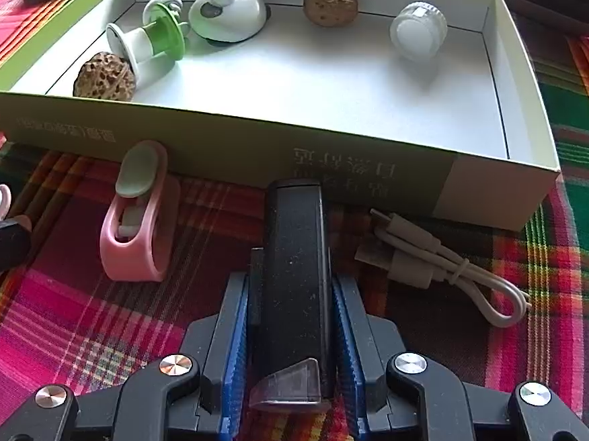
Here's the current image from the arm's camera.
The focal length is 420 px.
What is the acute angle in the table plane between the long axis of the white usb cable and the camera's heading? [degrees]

63 deg

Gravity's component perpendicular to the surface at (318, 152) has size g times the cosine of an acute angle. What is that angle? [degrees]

88 deg

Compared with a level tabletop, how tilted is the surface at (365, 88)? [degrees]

2 deg

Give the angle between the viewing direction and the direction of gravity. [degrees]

34 deg

